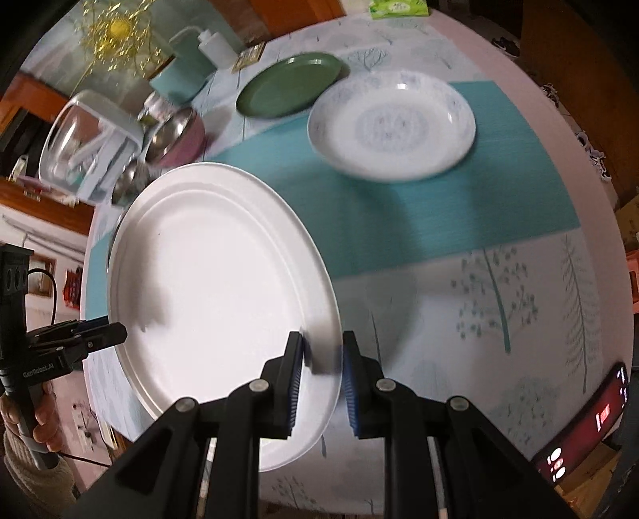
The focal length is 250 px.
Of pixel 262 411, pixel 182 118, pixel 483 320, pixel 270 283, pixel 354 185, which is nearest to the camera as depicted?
pixel 262 411

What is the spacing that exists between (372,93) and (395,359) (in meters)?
0.30

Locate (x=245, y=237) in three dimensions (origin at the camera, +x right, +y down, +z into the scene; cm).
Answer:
(-4.3, -2.2, 13.6)

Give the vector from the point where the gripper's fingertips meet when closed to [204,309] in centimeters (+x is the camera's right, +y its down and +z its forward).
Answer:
(-7.7, -1.4, 1.8)

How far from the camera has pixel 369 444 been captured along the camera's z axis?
0.585 feet

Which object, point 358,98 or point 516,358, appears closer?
point 516,358

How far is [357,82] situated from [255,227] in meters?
0.24

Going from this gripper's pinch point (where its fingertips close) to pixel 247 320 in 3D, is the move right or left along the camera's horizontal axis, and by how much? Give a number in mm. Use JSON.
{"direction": "left", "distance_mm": 44}

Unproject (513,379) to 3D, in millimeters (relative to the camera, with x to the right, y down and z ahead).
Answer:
(166, 90, 147)

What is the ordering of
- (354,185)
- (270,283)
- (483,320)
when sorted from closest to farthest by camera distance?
(270,283)
(483,320)
(354,185)

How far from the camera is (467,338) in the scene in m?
0.17

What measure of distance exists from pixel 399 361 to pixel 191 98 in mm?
668

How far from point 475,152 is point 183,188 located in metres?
0.26

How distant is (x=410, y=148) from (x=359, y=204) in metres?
0.08

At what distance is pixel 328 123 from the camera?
0.24m

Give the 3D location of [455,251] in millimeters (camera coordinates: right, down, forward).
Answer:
(115, -21, 187)

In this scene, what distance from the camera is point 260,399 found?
71 millimetres

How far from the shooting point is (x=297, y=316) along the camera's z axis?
12.4 centimetres

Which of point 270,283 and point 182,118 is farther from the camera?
point 182,118

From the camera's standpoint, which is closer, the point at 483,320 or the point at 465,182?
the point at 483,320

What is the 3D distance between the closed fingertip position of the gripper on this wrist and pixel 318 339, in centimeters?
2.0

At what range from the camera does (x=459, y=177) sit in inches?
7.66

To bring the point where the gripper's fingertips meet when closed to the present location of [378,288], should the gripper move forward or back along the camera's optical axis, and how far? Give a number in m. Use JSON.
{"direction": "forward", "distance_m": 0.075}

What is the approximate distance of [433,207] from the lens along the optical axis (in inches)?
7.84

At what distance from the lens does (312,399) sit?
4.44 inches

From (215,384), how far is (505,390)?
0.761ft

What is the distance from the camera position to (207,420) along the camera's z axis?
0.202 ft
